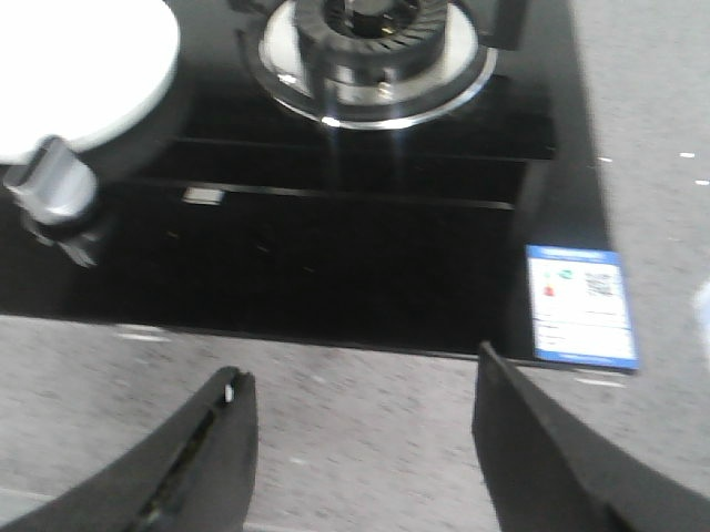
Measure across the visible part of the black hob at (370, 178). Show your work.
True size ≈ 30.3 cm
Edges: (99, 178), (596, 178)
Size in the image = 596 − 99 = 497 px
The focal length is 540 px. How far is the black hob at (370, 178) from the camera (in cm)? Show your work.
Depth = focal length × true size / size in the image = 540 × 30.3 / 497 = 32.9 cm
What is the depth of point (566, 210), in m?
0.313
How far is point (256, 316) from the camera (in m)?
0.288
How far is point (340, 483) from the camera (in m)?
0.246
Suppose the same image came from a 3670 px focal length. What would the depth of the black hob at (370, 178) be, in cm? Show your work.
Depth = focal length × true size / size in the image = 3670 × 30.3 / 497 = 223.7 cm
